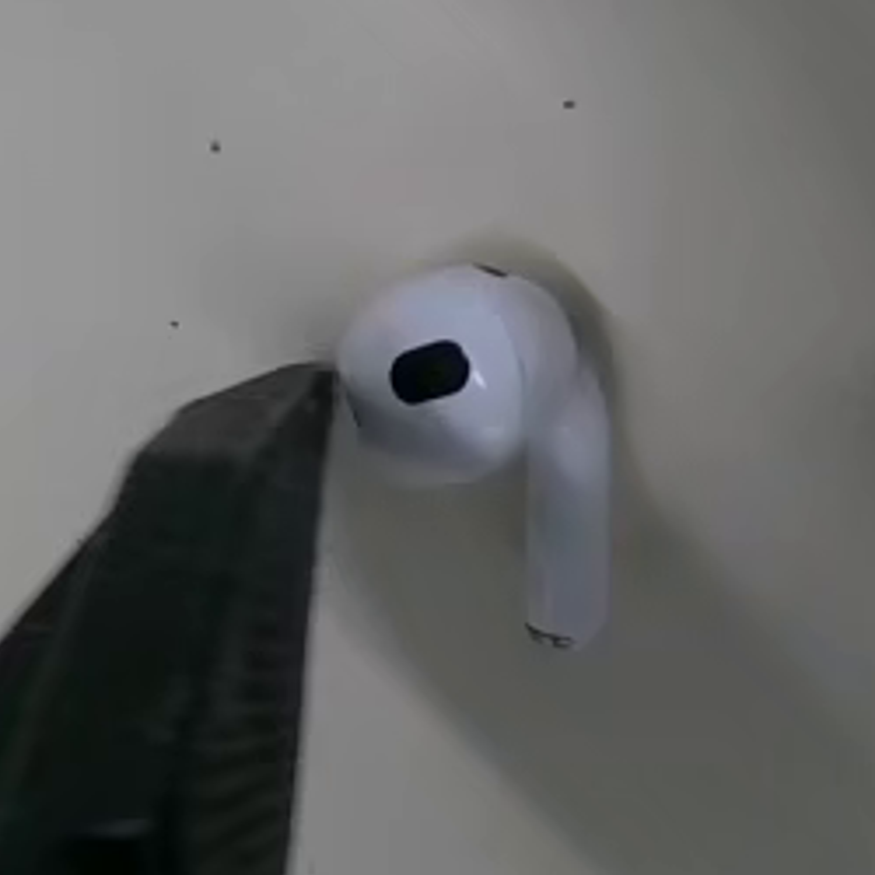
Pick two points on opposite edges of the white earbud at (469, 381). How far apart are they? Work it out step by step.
Real size ≈ 2.5 cm
Edges: (390, 291), (607, 538)
Size in pixels = √((607 − 390)² + (538 − 291)²) = 329 px
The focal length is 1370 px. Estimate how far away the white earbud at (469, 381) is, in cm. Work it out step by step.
Depth = focal length × real size ÷ size in pixels = 1370 × 2.5 ÷ 329 = 10.4 cm
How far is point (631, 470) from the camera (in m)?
0.106
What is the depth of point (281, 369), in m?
0.099
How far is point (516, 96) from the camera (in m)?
0.100
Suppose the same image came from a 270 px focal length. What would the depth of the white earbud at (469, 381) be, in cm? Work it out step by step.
Depth = focal length × real size ÷ size in pixels = 270 × 2.5 ÷ 329 = 2.1 cm
